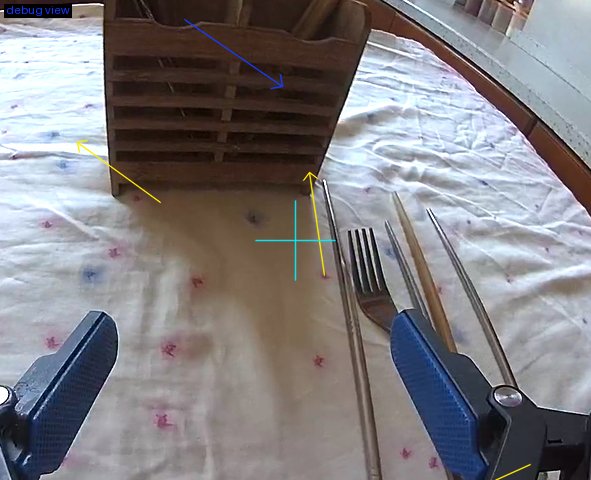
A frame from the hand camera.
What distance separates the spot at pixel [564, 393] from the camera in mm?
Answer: Approximately 220 mm.
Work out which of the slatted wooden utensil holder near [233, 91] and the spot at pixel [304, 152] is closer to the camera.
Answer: The slatted wooden utensil holder near [233, 91].
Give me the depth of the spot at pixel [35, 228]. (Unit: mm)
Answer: Approximately 202 mm.
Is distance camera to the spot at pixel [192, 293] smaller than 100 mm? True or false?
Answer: False.
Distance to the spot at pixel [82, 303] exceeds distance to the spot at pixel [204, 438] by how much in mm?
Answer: Approximately 24 mm.
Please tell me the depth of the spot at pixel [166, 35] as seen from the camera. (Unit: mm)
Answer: Approximately 176 mm.
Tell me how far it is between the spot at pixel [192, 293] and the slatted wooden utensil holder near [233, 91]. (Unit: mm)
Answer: Approximately 113 mm.
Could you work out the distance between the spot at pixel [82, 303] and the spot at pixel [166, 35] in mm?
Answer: Approximately 143 mm.
